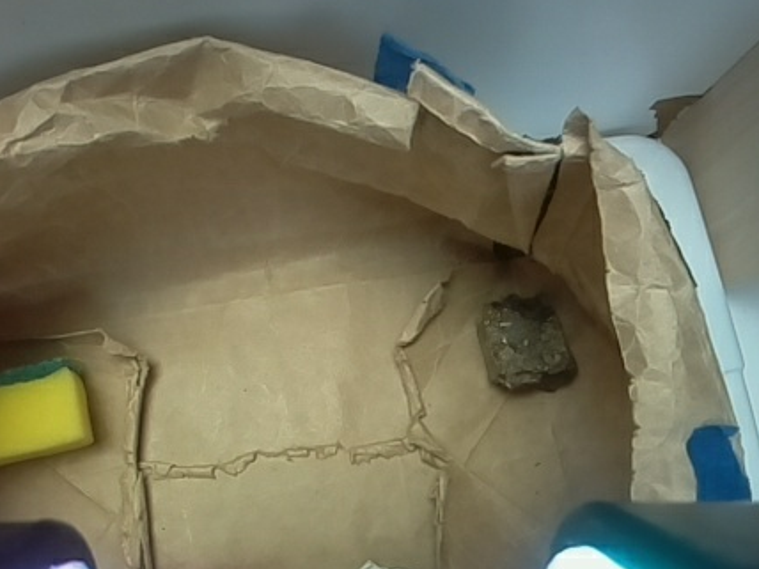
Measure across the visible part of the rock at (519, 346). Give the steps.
True size: about 2.7 cm
Opposite edges: (485, 358), (562, 332)
Size in pixels = sqrt((562 - 485)^2 + (358 - 332)^2) = 81 px
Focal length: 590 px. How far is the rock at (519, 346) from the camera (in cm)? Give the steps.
Distance from the camera = focal length * true size / size in pixels = 590 * 2.7 / 81 = 19.7 cm
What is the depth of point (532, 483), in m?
0.216
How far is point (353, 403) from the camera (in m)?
0.220
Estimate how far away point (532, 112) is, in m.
0.210
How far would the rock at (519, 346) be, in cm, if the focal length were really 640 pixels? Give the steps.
Distance from the camera = focal length * true size / size in pixels = 640 * 2.7 / 81 = 21.3 cm
